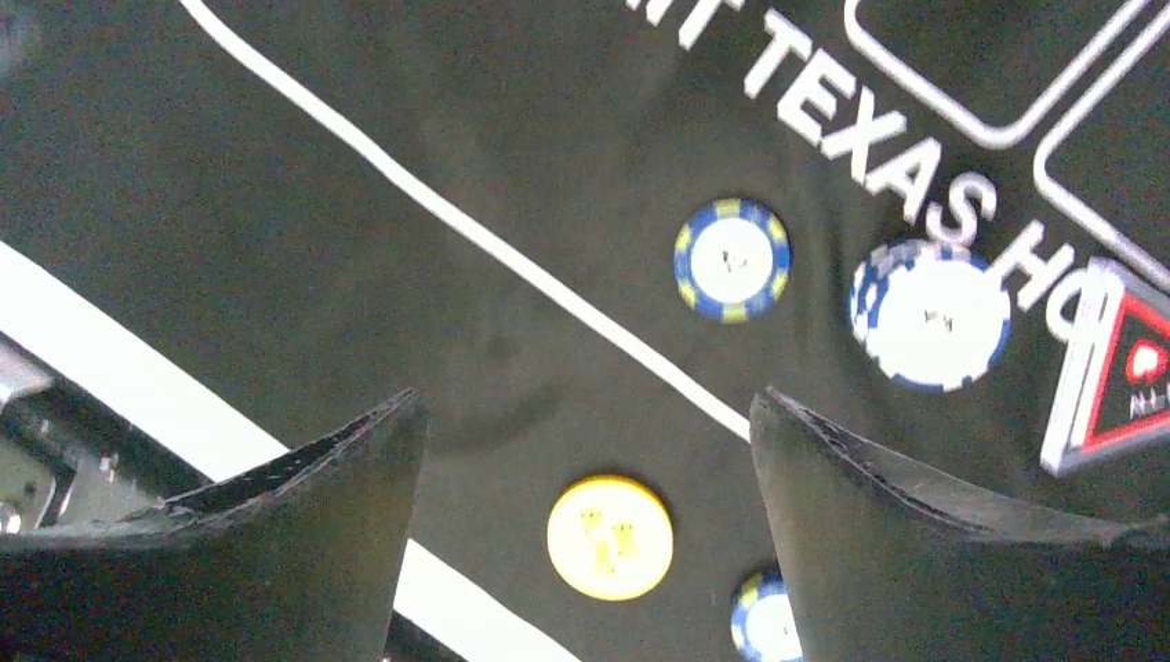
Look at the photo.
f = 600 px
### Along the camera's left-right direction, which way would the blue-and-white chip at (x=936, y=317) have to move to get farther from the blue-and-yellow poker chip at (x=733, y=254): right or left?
Right.

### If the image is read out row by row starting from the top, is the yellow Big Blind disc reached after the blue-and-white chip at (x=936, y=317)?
Yes.

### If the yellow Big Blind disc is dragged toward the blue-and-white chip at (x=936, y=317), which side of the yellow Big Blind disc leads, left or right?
Right.

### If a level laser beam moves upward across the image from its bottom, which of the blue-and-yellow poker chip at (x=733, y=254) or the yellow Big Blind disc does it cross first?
The yellow Big Blind disc.

